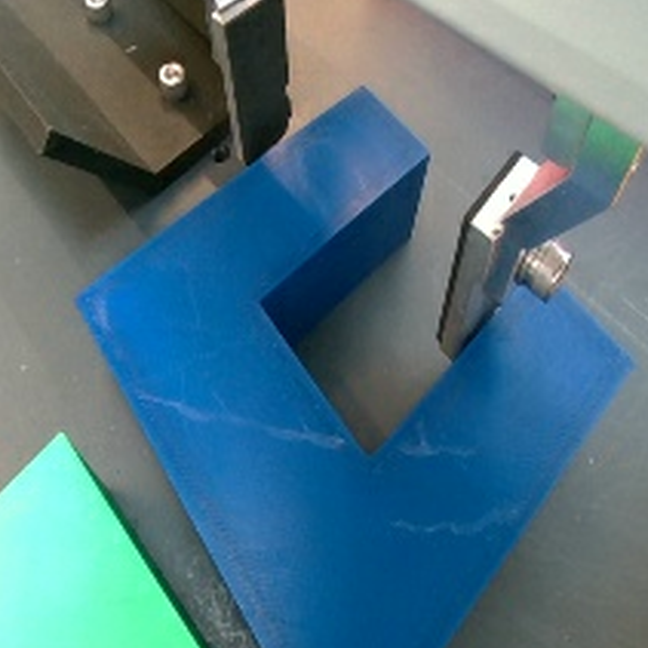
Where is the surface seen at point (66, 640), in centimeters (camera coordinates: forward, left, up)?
(8.8, 4.8, -4.4)

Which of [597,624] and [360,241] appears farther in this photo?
[360,241]

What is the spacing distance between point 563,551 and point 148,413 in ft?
0.368

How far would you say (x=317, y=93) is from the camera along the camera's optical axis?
19.7 cm

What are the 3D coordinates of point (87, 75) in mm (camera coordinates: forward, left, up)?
(184, 91, 72)

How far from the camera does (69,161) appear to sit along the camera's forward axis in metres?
0.137

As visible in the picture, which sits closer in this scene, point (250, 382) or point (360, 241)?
point (250, 382)

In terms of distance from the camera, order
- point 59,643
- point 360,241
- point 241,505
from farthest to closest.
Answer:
point 360,241, point 241,505, point 59,643

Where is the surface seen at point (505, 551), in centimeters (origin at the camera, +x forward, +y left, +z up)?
(10.6, -4.0, -3.8)

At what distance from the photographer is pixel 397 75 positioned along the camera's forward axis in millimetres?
204

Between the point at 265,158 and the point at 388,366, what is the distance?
63 millimetres

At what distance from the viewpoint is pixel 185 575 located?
0.121 m

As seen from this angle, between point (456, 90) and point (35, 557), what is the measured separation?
0.191 m

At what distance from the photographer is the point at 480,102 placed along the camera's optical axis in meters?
0.200

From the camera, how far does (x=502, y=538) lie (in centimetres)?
10.7

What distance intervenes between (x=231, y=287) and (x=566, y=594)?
0.108 metres

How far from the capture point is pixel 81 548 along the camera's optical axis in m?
0.095

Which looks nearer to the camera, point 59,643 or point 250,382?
point 59,643

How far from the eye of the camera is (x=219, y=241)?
138 mm

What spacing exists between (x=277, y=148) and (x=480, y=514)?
0.101 m

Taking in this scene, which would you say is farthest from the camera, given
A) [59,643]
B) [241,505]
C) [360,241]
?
[360,241]

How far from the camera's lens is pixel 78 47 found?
0.190m

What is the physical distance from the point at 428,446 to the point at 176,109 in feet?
0.433
